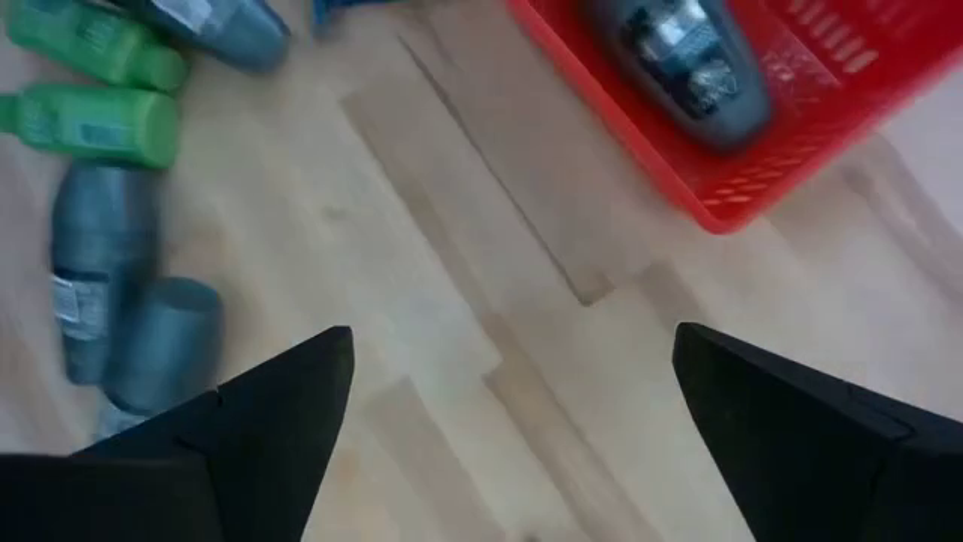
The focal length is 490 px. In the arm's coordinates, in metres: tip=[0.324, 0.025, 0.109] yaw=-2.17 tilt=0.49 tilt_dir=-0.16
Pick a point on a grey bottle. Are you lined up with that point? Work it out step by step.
Grey bottle: at (685, 60)
Going straight down, the gripper lands at: (559, 330)
Offset right in the picture ≈ 0.051 m
Offset up in the picture ≈ 0.104 m
Picture right, in the arm's axes = (cos(yaw), sin(yaw)) = (cos(-2.17), sin(-2.17)) = (-0.564, -0.826)
Picture up, in the arm's axes = (-sin(yaw), cos(yaw)) = (0.826, -0.564)
Move = offset right × picture right + offset up × picture up = 0.051 × (-0.564, -0.826) + 0.104 × (0.826, -0.564) = (0.057, -0.101) m
Goal = tip + move = (0.324, 0.025) + (0.057, -0.101) = (0.381, -0.076) m
Distance to move = √(0.057² + (-0.101)²) = 0.116 m
Lined up (within 0.02 m)? 0.116 ≥ 0.02, so no
